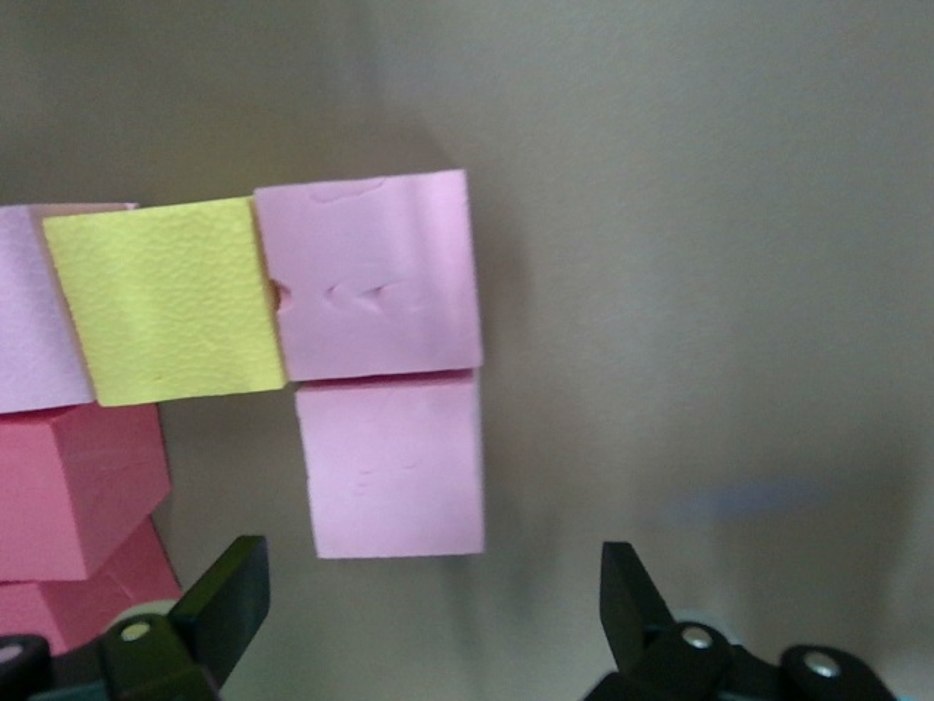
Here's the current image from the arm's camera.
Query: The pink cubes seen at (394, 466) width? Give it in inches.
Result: 2.3
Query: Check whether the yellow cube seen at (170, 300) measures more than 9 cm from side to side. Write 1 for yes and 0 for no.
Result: 0
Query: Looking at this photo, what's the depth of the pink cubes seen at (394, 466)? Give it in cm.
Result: 18.6
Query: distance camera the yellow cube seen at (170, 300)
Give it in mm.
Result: 169
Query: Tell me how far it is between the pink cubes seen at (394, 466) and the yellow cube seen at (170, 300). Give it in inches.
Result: 3.4
